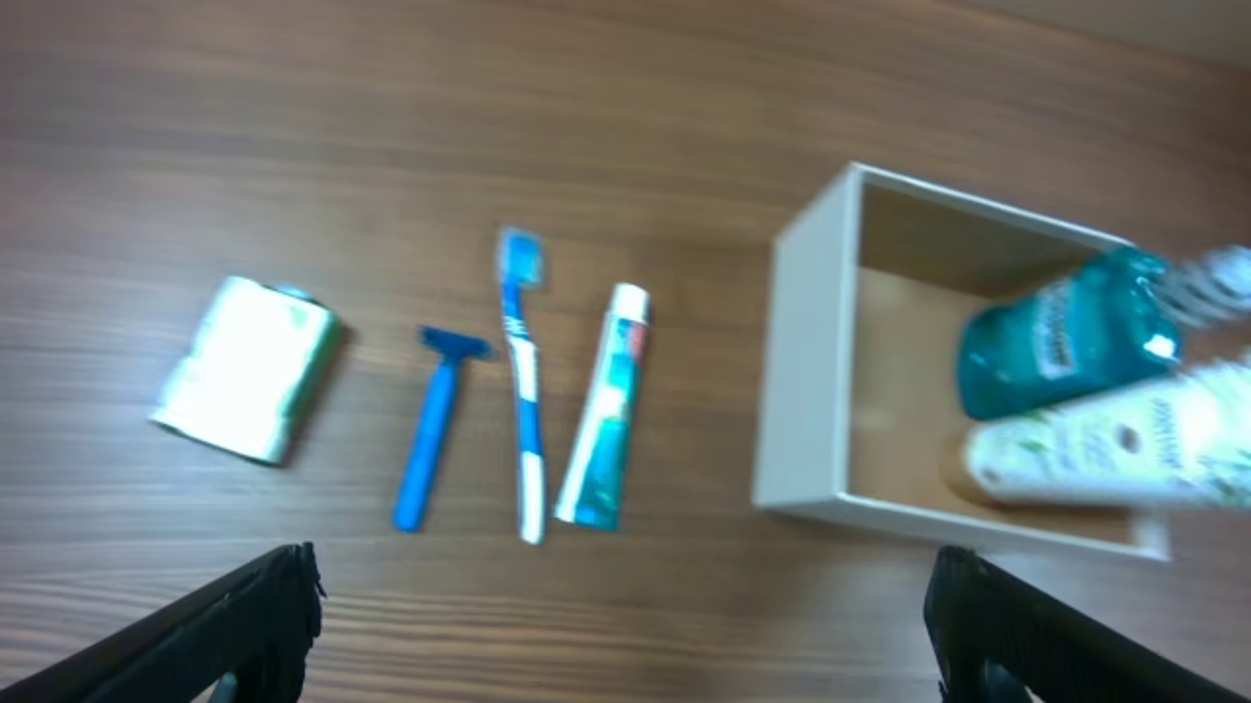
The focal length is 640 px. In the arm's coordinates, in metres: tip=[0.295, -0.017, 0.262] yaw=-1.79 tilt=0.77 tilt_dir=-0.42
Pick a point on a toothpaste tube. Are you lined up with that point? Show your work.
Toothpaste tube: pixel (589, 506)
Where the gripper would land if lowered vertically: (529, 554)
Offset right in the picture ≈ 0.032 m
Offset up in the picture ≈ 0.027 m
Picture right, in the arm's axes = (cos(yaw), sin(yaw)) = (cos(-1.79), sin(-1.79)) = (-0.217, -0.976)
Picture up, in the arm's axes = (-sin(yaw), cos(yaw)) = (0.976, -0.217)
Move = offset right × picture right + offset up × picture up = 0.032 × (-0.217, -0.976) + 0.027 × (0.976, -0.217) = (0.019, -0.037) m
Target = tip + move = (0.295, -0.017) + (0.019, -0.037) = (0.314, -0.054) m
Length of the move = √(0.019² + (-0.037)²) = 0.042 m
Lined up (within 0.02 m)? 0.042 ≥ 0.02, so no
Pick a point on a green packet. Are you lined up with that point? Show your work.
Green packet: pixel (241, 383)
Where the gripper would land if lowered vertically: (529, 554)
Offset right in the picture ≈ -0.153 m
Offset up in the picture ≈ 0.083 m
Picture right, in the arm's axes = (cos(yaw), sin(yaw)) = (cos(-1.79), sin(-1.79)) = (-0.217, -0.976)
Picture up, in the arm's axes = (-sin(yaw), cos(yaw)) = (0.976, -0.217)
Move = offset right × picture right + offset up × picture up = -0.153 × (-0.217, -0.976) + 0.083 × (0.976, -0.217) = (0.114, 0.131) m
Target = tip + move = (0.295, -0.017) + (0.114, 0.131) = (0.409, 0.114) m
Length of the move = √(0.114² + 0.131²) = 0.174 m
Lined up (within 0.02 m)? 0.174 ≥ 0.02, so no
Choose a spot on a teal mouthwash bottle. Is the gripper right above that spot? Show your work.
Teal mouthwash bottle: pixel (1087, 338)
Where the gripper would land if lowered vertically: (529, 554)
Offset right in the picture ≈ 0.290 m
Offset up in the picture ≈ 0.113 m
Picture right, in the arm's axes = (cos(yaw), sin(yaw)) = (cos(-1.79), sin(-1.79)) = (-0.217, -0.976)
Picture up, in the arm's axes = (-sin(yaw), cos(yaw)) = (0.976, -0.217)
Move = offset right × picture right + offset up × picture up = 0.290 × (-0.217, -0.976) + 0.113 × (0.976, -0.217) = (0.047, -0.308) m
Target = tip + move = (0.295, -0.017) + (0.047, -0.308) = (0.342, -0.325) m
Length of the move = √(0.047² + (-0.308)²) = 0.312 m
Lined up (within 0.02 m)? 0.312 ≥ 0.02, so no
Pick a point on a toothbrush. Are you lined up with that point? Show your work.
Toothbrush: pixel (518, 243)
Where the gripper would land if lowered vertically: (529, 554)
Offset right in the picture ≈ -0.017 m
Offset up in the picture ≈ 0.185 m
Picture right, in the arm's axes = (cos(yaw), sin(yaw)) = (cos(-1.79), sin(-1.79)) = (-0.217, -0.976)
Picture up, in the arm's axes = (-sin(yaw), cos(yaw)) = (0.976, -0.217)
Move = offset right × picture right + offset up × picture up = -0.017 × (-0.217, -0.976) + 0.185 × (0.976, -0.217) = (0.184, -0.024) m
Target = tip + move = (0.295, -0.017) + (0.184, -0.024) = (0.479, -0.041) m
Length of the move = √(0.184² + (-0.024)²) = 0.186 m
Lined up (within 0.02 m)? 0.186 ≥ 0.02, so no
